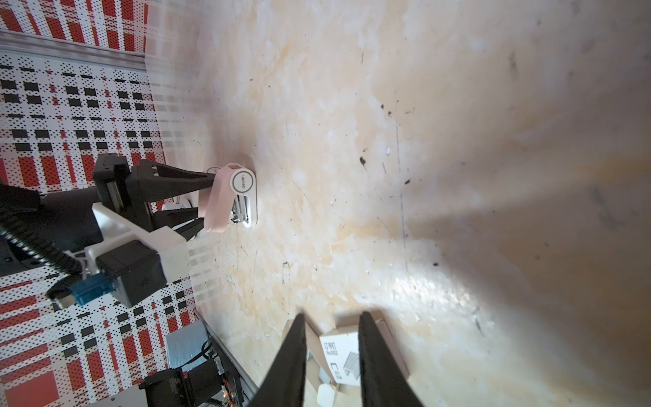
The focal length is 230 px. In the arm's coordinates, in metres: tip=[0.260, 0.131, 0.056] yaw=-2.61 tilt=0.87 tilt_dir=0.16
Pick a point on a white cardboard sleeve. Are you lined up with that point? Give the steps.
White cardboard sleeve: pixel (338, 355)
Where the gripper would land if lowered vertically: (393, 283)
Error right in the image ~ -0.029 m
Error up in the image ~ -0.056 m
Image right, in the arm's axes = (cos(yaw), sin(yaw)) = (cos(-2.61), sin(-2.61)) = (-0.862, -0.507)
Image up, in the arm's axes = (-sin(yaw), cos(yaw)) = (0.507, -0.862)
Move = error right * image right + error up * image up = -0.029 * (-0.862, -0.507) + (-0.056) * (0.507, -0.862) = (-0.003, 0.063) m
Target = tip + move = (0.260, 0.131) + (-0.003, 0.063) = (0.257, 0.194) m
Distance to move = sqrt((-0.003)**2 + 0.063**2) = 0.063 m
Lined up (within 0.02 m)? 0.063 >= 0.02, so no
